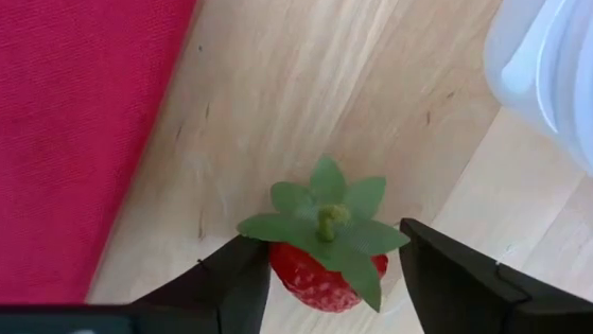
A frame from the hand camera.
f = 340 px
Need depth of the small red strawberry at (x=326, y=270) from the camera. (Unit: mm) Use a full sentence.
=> The distance between the lens and the small red strawberry at (x=326, y=270) is 88 mm.
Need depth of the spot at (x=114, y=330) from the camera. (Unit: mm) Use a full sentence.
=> The distance between the lens and the spot at (x=114, y=330) is 35 mm.
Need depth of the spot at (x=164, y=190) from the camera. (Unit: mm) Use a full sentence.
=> The distance between the lens and the spot at (x=164, y=190) is 103 mm.
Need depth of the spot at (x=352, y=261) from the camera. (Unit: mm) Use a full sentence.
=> The distance between the lens and the spot at (x=352, y=261) is 83 mm.
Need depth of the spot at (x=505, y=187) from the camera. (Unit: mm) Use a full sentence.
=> The distance between the lens and the spot at (x=505, y=187) is 117 mm.
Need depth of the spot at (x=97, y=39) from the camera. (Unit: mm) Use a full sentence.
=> The distance between the lens and the spot at (x=97, y=39) is 85 mm.
